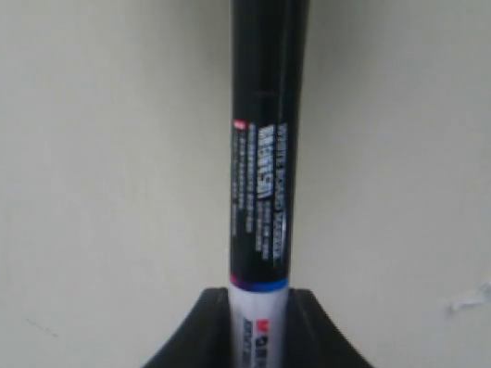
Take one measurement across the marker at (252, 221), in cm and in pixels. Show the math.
True size ≈ 1.3 cm
Edges: (230, 221), (291, 222)
Size in the image = √((291 − 230)² + (222 − 221)²) = 61 px
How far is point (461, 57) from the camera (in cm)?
13.4
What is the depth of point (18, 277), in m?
0.211
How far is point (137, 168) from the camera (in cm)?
16.8
